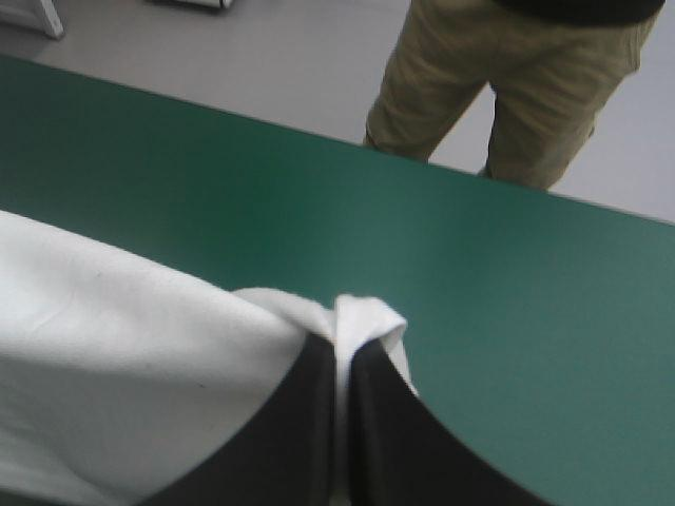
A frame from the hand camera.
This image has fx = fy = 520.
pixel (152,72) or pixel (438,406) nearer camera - Pixel (438,406).
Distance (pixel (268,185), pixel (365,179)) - 0.121 metres.
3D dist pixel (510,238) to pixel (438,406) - 0.222 metres.
